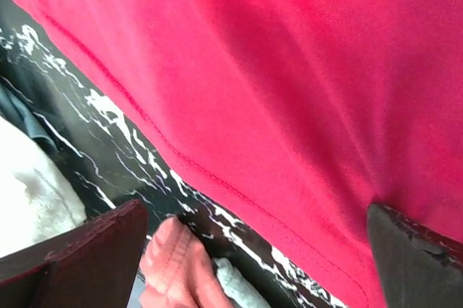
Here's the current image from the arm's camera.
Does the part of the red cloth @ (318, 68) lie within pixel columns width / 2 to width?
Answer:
Yes.
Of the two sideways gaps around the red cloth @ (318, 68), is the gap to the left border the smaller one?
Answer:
No.
